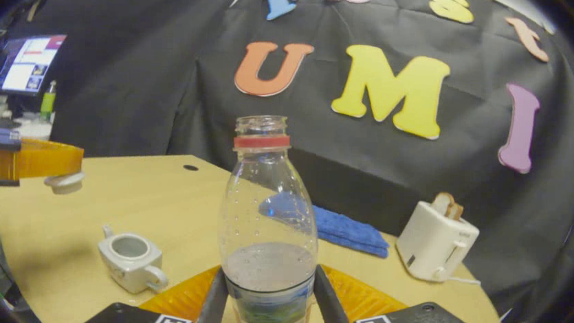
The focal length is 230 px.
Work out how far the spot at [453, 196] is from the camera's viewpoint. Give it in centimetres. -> 49.9
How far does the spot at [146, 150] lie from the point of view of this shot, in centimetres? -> 98.2
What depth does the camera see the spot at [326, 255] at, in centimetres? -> 41.5
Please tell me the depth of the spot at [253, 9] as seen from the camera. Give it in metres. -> 0.976
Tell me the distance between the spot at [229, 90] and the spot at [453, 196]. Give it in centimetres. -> 98.0
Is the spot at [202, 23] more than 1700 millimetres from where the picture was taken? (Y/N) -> N
